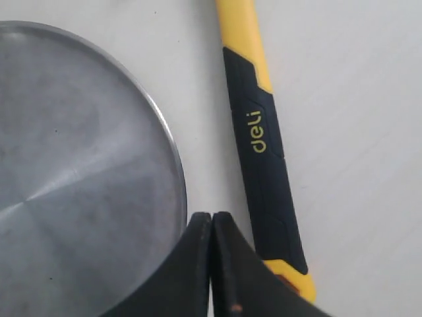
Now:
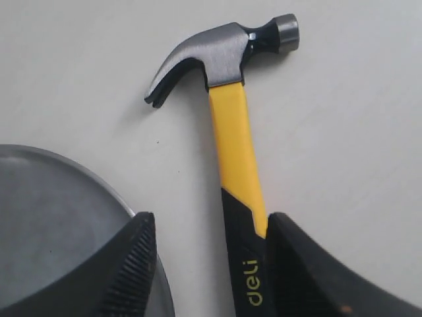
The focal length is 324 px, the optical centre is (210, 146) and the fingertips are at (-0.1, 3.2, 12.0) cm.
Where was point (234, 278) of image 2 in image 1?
[238, 131]
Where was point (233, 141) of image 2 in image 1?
out of view
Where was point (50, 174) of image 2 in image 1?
[49, 49]
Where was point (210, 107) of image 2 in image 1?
out of view
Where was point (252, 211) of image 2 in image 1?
[254, 64]
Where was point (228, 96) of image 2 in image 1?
out of view
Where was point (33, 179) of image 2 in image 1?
[32, 57]
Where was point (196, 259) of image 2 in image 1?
[201, 125]
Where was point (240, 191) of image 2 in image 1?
[241, 46]
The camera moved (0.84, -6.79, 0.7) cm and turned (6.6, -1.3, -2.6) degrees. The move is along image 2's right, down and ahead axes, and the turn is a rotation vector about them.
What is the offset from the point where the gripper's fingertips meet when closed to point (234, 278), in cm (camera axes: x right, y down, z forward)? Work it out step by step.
In image 1: (238, 131)
Lens distortion: small
Without the rotation = (238, 131) rotated by (-6.6, 1.3, 2.6) degrees = (245, 170)
Parallax in y = 170 − 278 = -108 px
Pixels from centre = 170 − 146 = 24 px
Depth = (focal length × move down − pixels from centre × move ahead) ÷ parallax = (324 × (-6.79) − 24 × 0.7) ÷ (-108) = (-2199.96 − 16.8) ÷ (-108) = -2216.76 ÷ (-108) = 20.5 cm
Right of the camera = (x − centre x) × depth ÷ focal length = (234 − 210) × 20.5 ÷ 324 = 1.5 cm
Down from the camera = (y − centre y) × depth ÷ focal length = (278 − 146) × 20.5 ÷ 324 = 8.4 cm
Offset = (right, down, depth) − fingertips = (1.5, 8.4, 20.5) − (-0.1, 3.2, 12.0) = (1.6, 5.2, 8.5) cm
Between the fingers? no
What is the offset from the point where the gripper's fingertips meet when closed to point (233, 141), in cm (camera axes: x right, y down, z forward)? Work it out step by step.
In image 1: out of view, so can't triangulate
Depth by eye ≈ 21.2 cm
Right of the camera = (x − centre x) × depth ÷ focal length = (233 − 210) × 21.2 ÷ 324 = 1.5 cm
Down from the camera = (y − centre y) × depth ÷ focal length = (141 − 146) × 21.2 ÷ 324 = -0.3 cm
Offset = (right, down, depth) − fingertips = (1.5, -0.3, 21.2) − (-0.1, 3.2, 12.0) = (1.6, -3.5, 9.2) cm
Between the fingers? no
